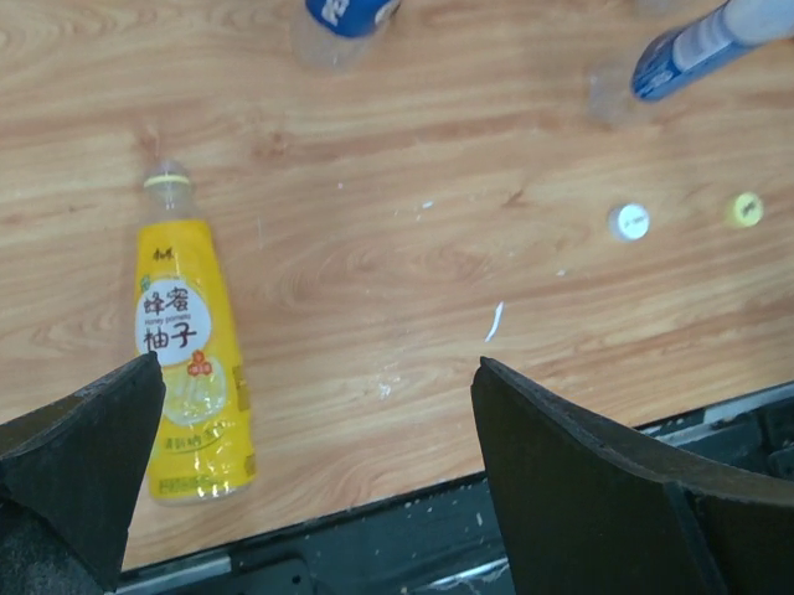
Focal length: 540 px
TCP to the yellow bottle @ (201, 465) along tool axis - 4 centimeters
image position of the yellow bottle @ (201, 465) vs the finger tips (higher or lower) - Lower
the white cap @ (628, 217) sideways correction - 25 centimeters right
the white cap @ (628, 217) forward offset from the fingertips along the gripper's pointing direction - 25 centimeters
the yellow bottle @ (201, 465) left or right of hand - Left
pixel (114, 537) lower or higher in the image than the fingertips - Lower
